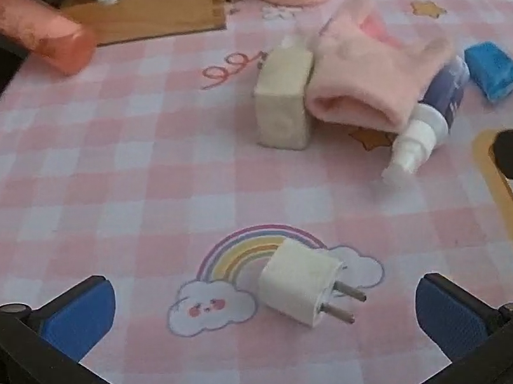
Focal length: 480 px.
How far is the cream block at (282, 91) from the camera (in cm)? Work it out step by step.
Physical span ≈ 3.0 cm
Edges: (253, 90), (305, 92)
Apparent span = √((305 - 253)² + (92 - 90)²) = 52 px
Depth = focal length · physical span / apparent span = 480 · 3.0 / 52 = 27.7 cm
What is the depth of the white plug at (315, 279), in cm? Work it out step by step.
Physical span ≈ 3.3 cm
Edges: (296, 320), (329, 251)
Apparent span = √((329 - 296)² + (320 - 251)²) = 76 px
Depth = focal length · physical span / apparent span = 480 · 3.3 / 76 = 20.8 cm
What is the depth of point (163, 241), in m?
0.242
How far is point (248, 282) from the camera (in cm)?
22.3
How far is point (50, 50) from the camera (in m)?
0.342
